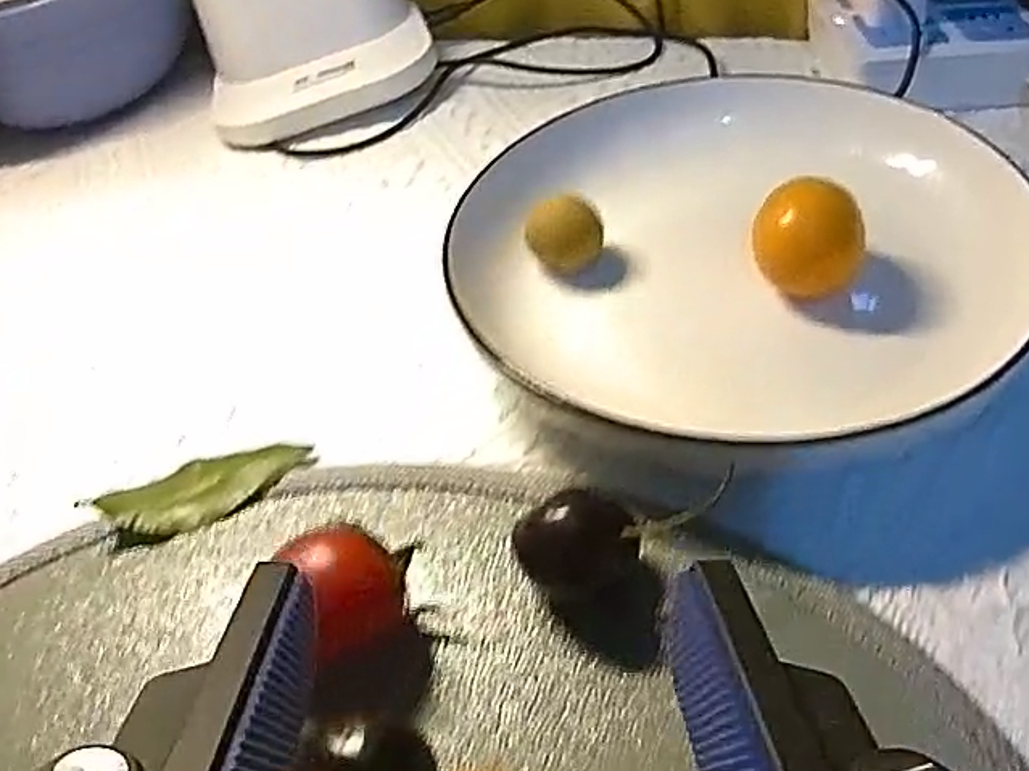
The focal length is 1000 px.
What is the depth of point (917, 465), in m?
0.23
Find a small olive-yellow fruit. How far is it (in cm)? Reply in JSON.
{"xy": [564, 232], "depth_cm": 29.7}
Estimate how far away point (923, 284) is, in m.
0.28
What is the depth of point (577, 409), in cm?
22.7
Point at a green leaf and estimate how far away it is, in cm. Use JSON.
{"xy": [205, 490], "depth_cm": 26.2}
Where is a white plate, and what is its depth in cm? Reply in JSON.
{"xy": [975, 176], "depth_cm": 28.7}
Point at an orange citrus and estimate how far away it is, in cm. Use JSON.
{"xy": [809, 235], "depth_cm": 26.4}
